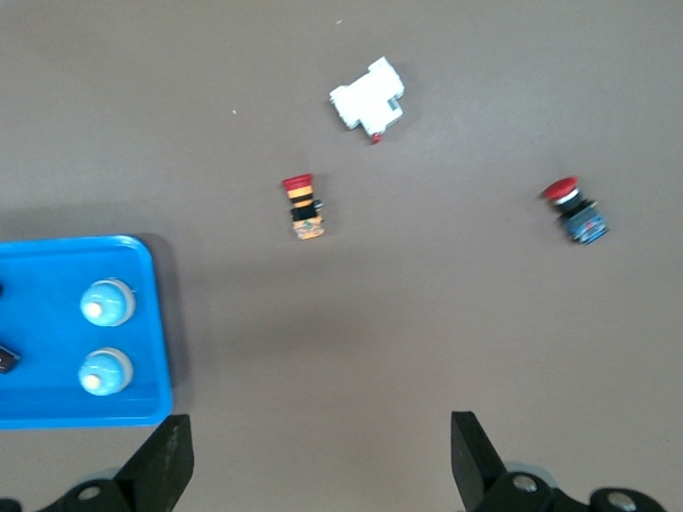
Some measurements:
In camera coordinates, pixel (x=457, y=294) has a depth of 57 cm.
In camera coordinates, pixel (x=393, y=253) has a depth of 57 cm.
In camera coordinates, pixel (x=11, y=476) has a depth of 68 cm.
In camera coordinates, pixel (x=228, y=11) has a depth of 54 cm.
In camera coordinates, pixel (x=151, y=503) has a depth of 12 cm.
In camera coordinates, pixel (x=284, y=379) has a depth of 61 cm.
